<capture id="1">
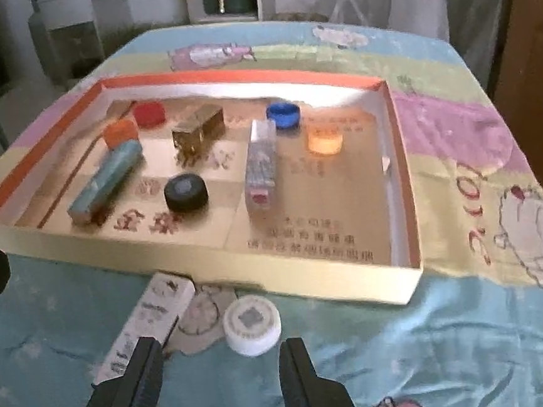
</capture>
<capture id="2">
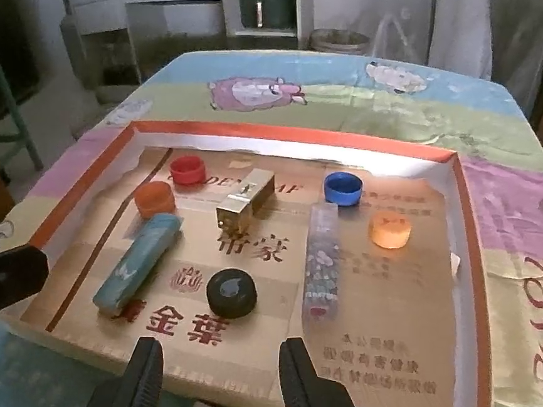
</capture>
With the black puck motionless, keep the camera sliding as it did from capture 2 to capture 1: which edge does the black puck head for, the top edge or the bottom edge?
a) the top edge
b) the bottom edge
a) the top edge
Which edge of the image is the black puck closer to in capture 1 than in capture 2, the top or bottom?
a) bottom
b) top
b) top
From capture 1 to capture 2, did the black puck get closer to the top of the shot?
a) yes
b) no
b) no
